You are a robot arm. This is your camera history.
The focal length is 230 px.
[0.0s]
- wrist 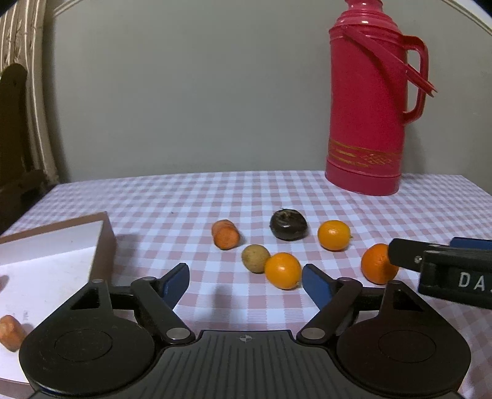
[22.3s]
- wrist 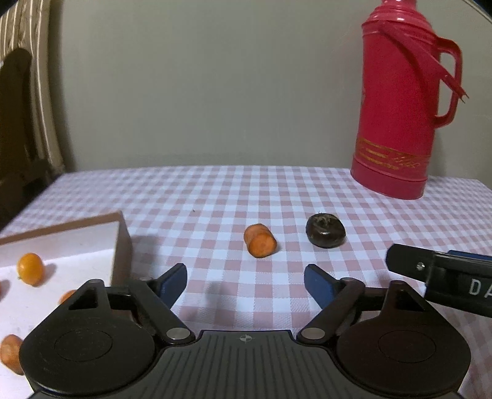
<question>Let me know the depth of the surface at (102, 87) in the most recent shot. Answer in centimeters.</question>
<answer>39.7 centimeters.</answer>
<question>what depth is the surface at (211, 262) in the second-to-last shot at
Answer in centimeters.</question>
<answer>22.9 centimeters.</answer>
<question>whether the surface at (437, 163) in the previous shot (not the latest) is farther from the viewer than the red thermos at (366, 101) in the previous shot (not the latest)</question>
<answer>Yes.</answer>
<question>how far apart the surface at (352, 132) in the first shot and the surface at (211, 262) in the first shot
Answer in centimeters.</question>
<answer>29.2 centimeters.</answer>
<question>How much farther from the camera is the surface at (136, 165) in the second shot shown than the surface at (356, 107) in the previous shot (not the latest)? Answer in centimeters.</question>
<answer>19.0 centimeters.</answer>
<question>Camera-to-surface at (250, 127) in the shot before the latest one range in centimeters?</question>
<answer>45.4 centimeters.</answer>
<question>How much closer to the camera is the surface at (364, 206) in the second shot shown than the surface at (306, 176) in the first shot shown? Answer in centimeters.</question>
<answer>12.8 centimeters.</answer>
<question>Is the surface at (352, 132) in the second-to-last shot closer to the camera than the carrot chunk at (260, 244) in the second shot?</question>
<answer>No.</answer>
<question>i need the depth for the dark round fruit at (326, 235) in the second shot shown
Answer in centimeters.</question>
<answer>22.1 centimeters.</answer>
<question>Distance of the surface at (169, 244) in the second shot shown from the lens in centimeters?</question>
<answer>24.0 centimeters.</answer>
